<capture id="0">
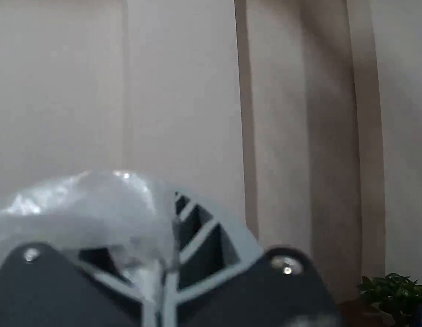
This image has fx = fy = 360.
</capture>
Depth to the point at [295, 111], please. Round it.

The point at [295, 111] is at a depth of 6 feet.

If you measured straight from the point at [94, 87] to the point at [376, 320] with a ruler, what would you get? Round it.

The Euclidean distance from the point at [94, 87] to the point at [376, 320] measures 6 feet.

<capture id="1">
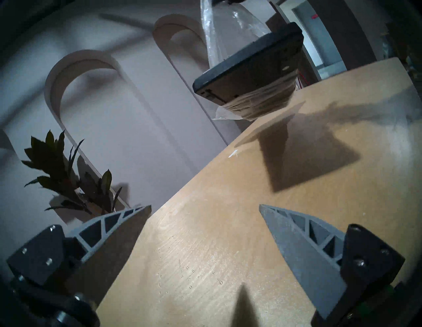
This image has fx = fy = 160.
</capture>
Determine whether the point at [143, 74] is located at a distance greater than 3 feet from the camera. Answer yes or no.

yes

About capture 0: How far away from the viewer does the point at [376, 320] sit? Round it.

The distance between the lens and the point at [376, 320] is 6 feet.

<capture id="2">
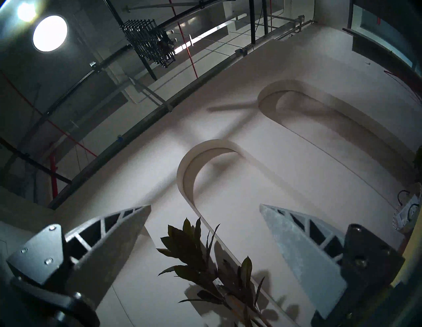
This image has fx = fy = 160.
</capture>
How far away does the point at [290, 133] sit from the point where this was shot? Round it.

From where the picture was taken, the point at [290, 133] is about 5 feet away.

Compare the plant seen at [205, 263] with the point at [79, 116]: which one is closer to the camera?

Looking at the plant seen at [205, 263] and the point at [79, 116], what sits nearer the lens is the plant seen at [205, 263].

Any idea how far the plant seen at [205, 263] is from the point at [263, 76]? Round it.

As the crow flies, the plant seen at [205, 263] to the point at [263, 76] is 8 feet.

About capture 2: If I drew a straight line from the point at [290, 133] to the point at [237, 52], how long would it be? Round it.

In the real scene, the point at [290, 133] and the point at [237, 52] are separated by 6 feet, point to point.

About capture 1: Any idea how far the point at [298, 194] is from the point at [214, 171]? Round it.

The point at [298, 194] and the point at [214, 171] sit about 1 foot from each other.

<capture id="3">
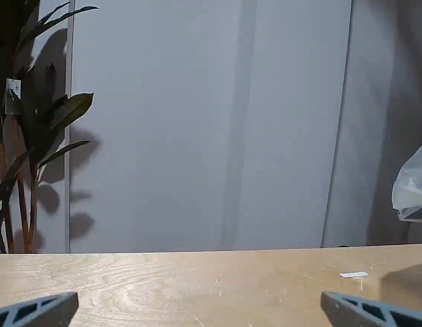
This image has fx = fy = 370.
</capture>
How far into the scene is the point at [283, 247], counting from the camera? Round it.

The camera is separated from the point at [283, 247] by 6 feet.

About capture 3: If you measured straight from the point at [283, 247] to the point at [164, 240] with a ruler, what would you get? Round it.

The point at [283, 247] and the point at [164, 240] are 2 feet apart.

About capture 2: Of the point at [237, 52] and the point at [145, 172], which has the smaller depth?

Between the point at [237, 52] and the point at [145, 172], the lens is nearest to the point at [145, 172].

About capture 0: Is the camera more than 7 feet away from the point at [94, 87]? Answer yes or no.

no

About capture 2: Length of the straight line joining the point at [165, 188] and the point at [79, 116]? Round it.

The straight-line distance between the point at [165, 188] and the point at [79, 116] is 10 feet.

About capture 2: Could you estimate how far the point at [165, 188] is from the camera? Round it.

The scene depth at the point at [165, 188] is 6 feet.

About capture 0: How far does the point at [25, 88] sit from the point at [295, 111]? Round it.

The segment joining the point at [295, 111] and the point at [25, 88] has a length of 4 feet.

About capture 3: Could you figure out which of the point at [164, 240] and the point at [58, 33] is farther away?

Seen from the camera, of the point at [164, 240] and the point at [58, 33] the further one is the point at [164, 240].

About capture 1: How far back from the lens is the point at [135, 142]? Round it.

From where the picture was taken, the point at [135, 142] is about 5 feet away.

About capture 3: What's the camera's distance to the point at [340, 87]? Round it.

The depth of the point at [340, 87] is 6 feet.

